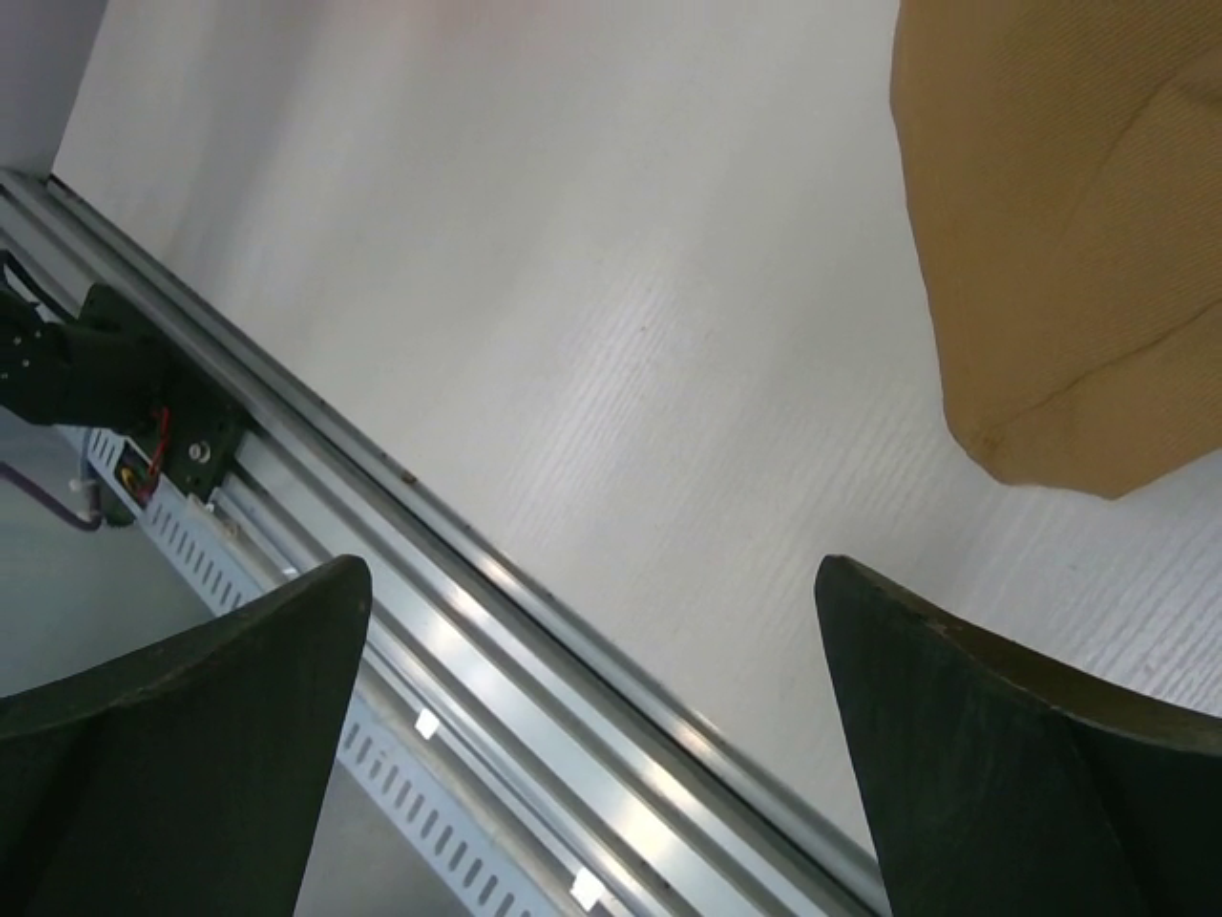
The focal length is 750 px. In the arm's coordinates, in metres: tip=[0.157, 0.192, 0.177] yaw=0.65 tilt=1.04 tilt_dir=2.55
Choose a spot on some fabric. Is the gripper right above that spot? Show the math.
Fabric: pixel (1058, 123)
Where the gripper would land: (797, 548)
Gap right in the picture: about 0.093 m
Gap up in the picture: about 0.132 m
Picture right, in the arm's axes = (cos(yaw), sin(yaw)) = (cos(0.65), sin(0.65)) = (0.796, 0.605)
Picture up, in the arm's axes = (-sin(yaw), cos(yaw)) = (-0.605, 0.796)
Move = gap right * picture right + gap up * picture up = 0.093 * (0.796, 0.605) + 0.132 * (-0.605, 0.796) = (-0.006, 0.161) m
New position = tip + move = (0.157, 0.192) + (-0.006, 0.161) = (0.151, 0.353) m
Distance to move = sqrt((-0.006)^2 + 0.161^2) = 0.161 m
Lined up (within 0.02 m)? 0.161 >= 0.02, so no
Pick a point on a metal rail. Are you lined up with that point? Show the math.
Metal rail: pixel (608, 782)
Where the gripper would land: (797, 548)
Gap right in the picture: about -0.087 m
Gap up in the picture: about -0.106 m
Picture right, in the arm's axes = (cos(yaw), sin(yaw)) = (cos(0.65), sin(0.65)) = (0.796, 0.605)
Picture up, in the arm's axes = (-sin(yaw), cos(yaw)) = (-0.605, 0.796)
Move = gap right * picture right + gap up * picture up = -0.087 * (0.796, 0.605) + (-0.106) * (-0.605, 0.796) = (-0.005, -0.137) m
New position = tip + move = (0.157, 0.192) + (-0.005, -0.137) = (0.152, 0.055) m
Distance to move = sqrt((-0.005)^2 + (-0.137)^2) = 0.137 m
Lined up (within 0.02 m)? 0.137 >= 0.02, so no
